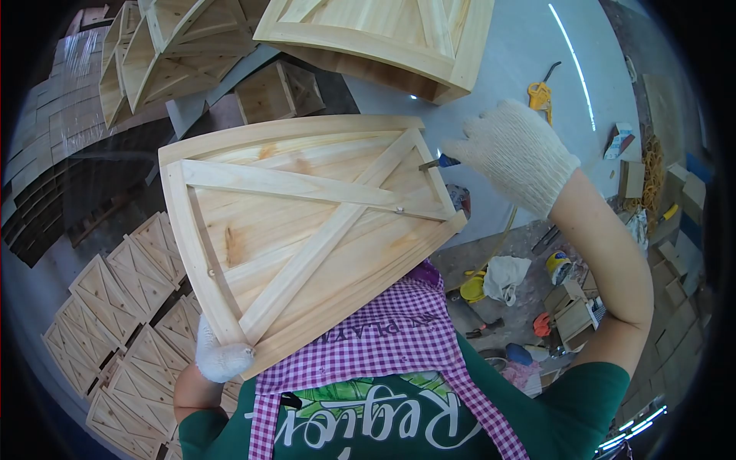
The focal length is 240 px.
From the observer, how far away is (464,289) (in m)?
0.595

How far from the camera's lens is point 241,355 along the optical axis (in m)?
0.155

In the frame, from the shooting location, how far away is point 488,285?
1.836ft

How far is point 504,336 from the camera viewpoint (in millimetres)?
673

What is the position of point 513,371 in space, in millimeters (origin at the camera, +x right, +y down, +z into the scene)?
(595, 534, 663)

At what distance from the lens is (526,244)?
495 millimetres

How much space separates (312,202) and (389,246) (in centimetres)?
10.8

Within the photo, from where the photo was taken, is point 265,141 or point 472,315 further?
point 472,315

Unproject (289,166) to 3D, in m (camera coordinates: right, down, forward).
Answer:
(-0.077, -0.073, 0.237)

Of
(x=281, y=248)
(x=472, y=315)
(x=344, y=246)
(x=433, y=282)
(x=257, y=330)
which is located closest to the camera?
(x=257, y=330)

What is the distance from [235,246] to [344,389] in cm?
16.6

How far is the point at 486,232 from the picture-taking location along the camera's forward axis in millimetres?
493

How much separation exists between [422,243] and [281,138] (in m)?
0.218

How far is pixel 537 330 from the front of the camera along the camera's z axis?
0.592 metres

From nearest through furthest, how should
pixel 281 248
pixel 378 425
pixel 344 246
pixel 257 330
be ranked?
pixel 378 425, pixel 257 330, pixel 281 248, pixel 344 246

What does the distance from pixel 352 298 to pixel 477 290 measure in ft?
1.622

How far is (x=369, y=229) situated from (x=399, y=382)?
0.171 metres

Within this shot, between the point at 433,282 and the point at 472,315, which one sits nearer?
the point at 433,282

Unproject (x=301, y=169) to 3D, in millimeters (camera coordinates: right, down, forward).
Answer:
(-66, -72, 244)

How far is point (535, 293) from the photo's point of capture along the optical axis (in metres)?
0.561

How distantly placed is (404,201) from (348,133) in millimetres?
115

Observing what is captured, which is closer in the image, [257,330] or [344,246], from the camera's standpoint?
[257,330]

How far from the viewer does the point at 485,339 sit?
0.708 meters
